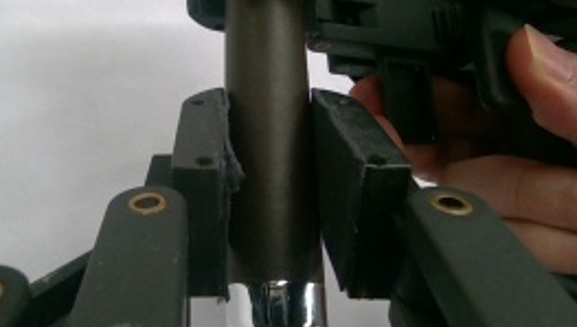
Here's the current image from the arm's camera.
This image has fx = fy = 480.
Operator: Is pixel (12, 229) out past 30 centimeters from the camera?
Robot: No
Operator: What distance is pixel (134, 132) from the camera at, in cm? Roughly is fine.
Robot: 20 centimeters
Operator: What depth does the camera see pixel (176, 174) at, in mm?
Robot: 74 millimeters
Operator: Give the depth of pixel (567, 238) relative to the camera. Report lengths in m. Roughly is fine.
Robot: 0.14 meters
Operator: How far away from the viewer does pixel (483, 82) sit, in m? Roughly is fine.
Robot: 0.12 meters
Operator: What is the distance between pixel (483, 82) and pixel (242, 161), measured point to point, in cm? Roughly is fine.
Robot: 7 centimeters
